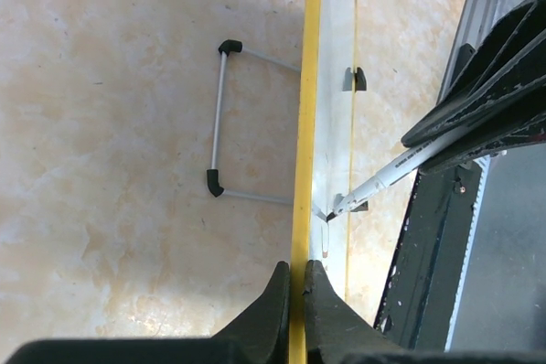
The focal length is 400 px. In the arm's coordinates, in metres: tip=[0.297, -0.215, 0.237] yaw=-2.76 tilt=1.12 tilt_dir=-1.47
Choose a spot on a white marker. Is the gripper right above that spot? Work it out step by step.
White marker: at (408, 162)
Going straight down, the gripper lands at: (171, 280)
Gap right in the image ≈ 0.063 m
Gap up in the image ≈ 0.055 m
Image right, in the arm's axes = (cos(yaw), sin(yaw)) = (cos(-2.76), sin(-2.76)) = (-0.928, -0.372)
Image up, in the arm's axes = (-sin(yaw), cos(yaw)) = (0.372, -0.928)
Move = gap right × image right + gap up × image up = 0.063 × (-0.928, -0.372) + 0.055 × (0.372, -0.928) = (-0.038, -0.074) m
Goal = tip + move = (0.297, -0.215) + (-0.038, -0.074) = (0.259, -0.289) m
Distance to move = √((-0.038)² + (-0.074)²) = 0.083 m
Lined up (within 0.02 m)? 0.083 ≥ 0.02, so no
